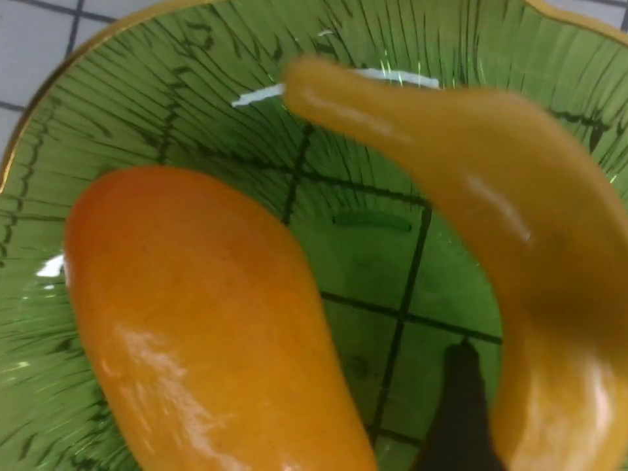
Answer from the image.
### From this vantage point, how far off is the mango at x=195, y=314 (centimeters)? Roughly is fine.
16 centimeters

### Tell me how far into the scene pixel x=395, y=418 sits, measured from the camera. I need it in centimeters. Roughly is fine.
21 centimeters

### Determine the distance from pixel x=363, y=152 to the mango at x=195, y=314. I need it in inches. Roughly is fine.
3 inches

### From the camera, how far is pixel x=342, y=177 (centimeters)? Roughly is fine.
22 centimeters

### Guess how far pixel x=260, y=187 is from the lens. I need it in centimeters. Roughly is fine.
22 centimeters

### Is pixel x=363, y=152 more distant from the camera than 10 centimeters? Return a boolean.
True

